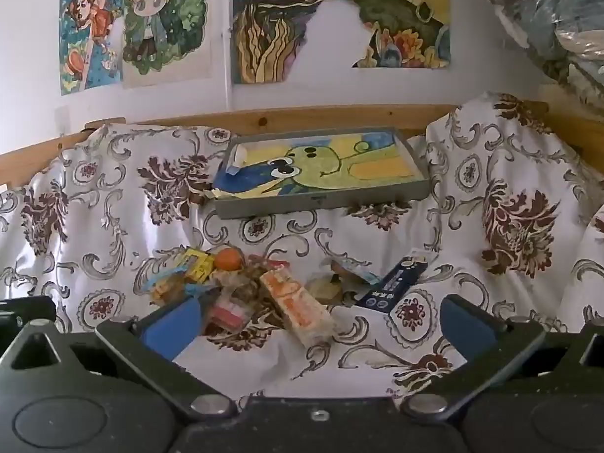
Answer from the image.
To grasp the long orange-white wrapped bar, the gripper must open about 4 cm.
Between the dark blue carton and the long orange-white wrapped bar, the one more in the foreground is the long orange-white wrapped bar.
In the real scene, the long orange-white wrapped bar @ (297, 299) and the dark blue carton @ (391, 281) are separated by 13 cm, point to point.
